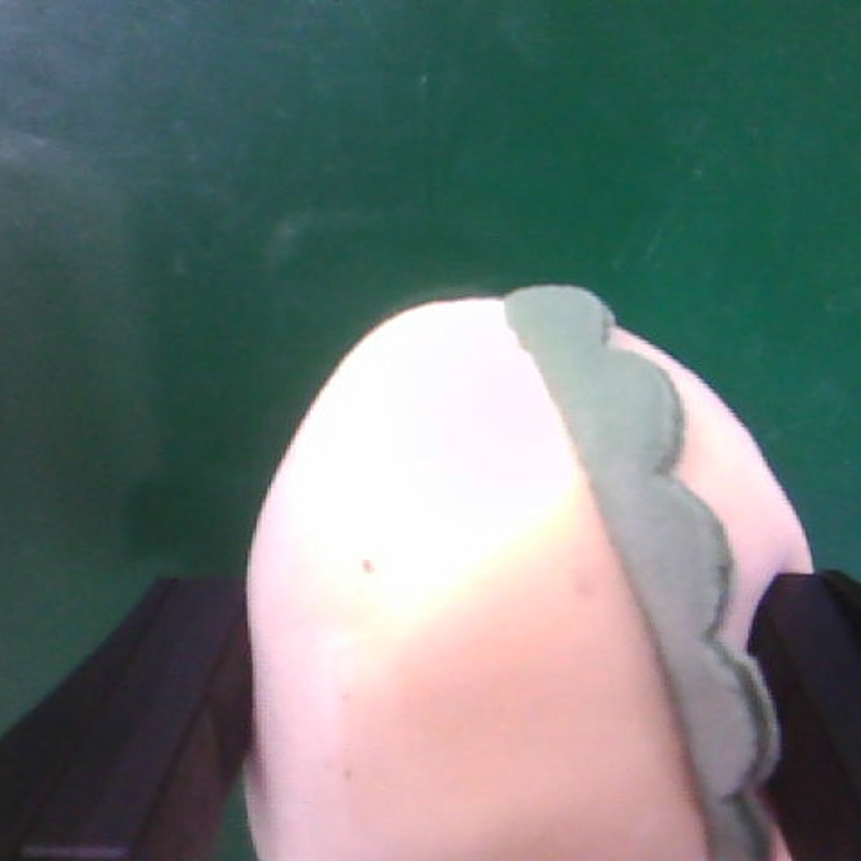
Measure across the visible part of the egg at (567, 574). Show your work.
True span ≈ 6.0 cm
Edge pixels: (250, 574), (774, 574)
Span in pixels = 774 − 250 = 524 px
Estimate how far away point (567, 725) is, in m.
0.086
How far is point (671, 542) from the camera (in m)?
0.089
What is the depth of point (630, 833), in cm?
8.4
